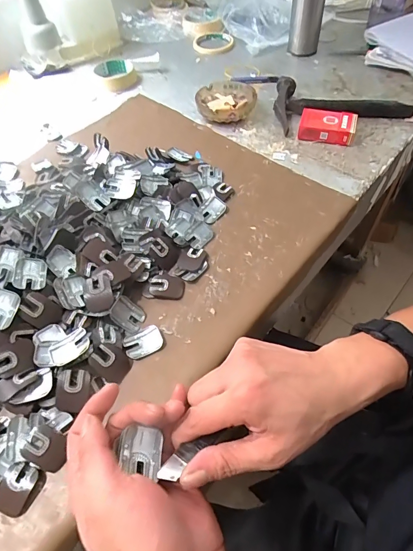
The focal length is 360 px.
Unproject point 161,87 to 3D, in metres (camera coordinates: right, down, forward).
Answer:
(-0.091, -0.382, 0.734)

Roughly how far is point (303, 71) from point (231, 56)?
17.7 cm

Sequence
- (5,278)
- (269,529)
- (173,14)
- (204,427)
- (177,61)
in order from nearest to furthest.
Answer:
(204,427)
(5,278)
(269,529)
(177,61)
(173,14)

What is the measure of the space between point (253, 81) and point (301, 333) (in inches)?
29.98

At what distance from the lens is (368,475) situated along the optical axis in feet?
1.214

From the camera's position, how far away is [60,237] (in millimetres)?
422

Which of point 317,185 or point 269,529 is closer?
point 269,529

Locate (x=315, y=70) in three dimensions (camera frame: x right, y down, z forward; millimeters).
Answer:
(227, -426, 740)

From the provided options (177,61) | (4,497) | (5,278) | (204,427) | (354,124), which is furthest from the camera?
(177,61)

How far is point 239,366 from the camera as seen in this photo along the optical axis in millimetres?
256

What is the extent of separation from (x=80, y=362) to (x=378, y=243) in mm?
1271

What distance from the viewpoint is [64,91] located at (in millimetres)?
752

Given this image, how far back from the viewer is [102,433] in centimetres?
24.1

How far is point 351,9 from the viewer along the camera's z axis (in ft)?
2.967

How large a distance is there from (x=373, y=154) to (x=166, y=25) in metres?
0.635

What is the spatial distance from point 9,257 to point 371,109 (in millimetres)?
602

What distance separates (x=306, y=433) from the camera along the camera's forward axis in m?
0.242

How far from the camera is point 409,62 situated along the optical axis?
2.239 ft

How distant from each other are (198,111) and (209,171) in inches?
6.29

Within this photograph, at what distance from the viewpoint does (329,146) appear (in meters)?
0.574

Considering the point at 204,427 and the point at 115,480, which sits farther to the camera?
the point at 204,427

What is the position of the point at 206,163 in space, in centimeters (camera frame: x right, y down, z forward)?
(0.0, -17.6, 56.5)

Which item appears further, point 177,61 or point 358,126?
point 177,61
